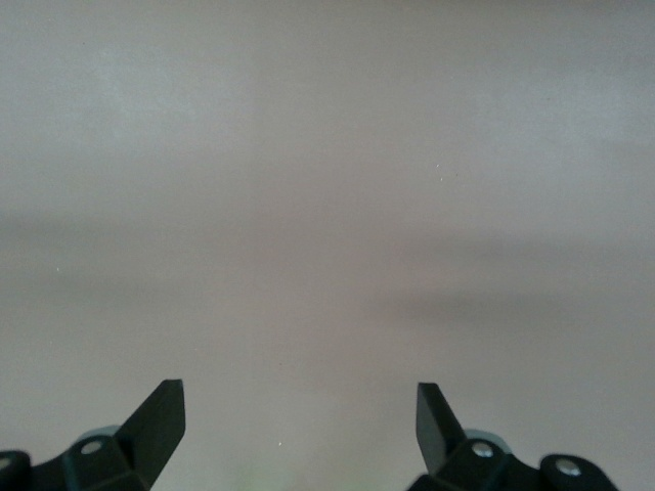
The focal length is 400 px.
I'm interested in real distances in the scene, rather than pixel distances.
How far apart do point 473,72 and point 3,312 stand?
74.5cm

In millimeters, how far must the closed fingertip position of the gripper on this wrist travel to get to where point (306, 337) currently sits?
434

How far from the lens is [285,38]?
497 mm

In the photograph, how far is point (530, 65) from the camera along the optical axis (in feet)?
1.657

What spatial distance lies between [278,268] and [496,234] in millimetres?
311

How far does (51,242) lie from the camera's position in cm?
55.7

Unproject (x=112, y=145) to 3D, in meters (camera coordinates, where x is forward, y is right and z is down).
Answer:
(0.527, -0.292, -0.136)

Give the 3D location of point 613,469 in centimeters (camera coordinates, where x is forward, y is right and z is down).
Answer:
(64.0, 46.1, 36.2)

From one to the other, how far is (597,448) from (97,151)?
87.6cm

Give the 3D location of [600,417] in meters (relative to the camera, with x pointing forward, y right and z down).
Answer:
(0.620, 0.427, 0.270)

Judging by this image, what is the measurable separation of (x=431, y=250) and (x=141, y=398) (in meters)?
0.499

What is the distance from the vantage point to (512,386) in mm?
608

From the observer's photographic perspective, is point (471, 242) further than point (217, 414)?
No

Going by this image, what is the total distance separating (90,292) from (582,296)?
0.720 m

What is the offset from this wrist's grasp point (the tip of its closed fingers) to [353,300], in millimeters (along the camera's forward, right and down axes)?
(413, 45, 18)

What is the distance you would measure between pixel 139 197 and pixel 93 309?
186 millimetres

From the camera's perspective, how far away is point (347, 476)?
25.50 inches

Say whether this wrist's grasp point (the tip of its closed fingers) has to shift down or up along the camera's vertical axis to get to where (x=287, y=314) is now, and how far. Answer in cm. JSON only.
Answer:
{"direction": "down", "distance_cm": 3.9}

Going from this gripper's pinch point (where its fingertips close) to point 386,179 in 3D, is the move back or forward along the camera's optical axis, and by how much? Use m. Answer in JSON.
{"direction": "forward", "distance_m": 0.374}

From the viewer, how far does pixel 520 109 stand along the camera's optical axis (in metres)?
0.517

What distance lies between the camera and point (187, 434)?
63.0cm

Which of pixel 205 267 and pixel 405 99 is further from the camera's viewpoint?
pixel 205 267

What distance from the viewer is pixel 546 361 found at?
0.599 meters

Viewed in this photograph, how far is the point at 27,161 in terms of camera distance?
1.742 ft

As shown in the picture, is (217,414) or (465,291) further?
(217,414)
